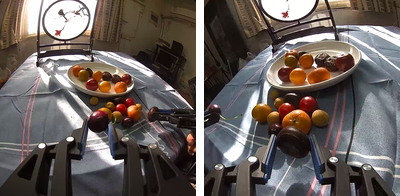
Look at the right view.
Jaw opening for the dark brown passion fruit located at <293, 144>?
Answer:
38 mm
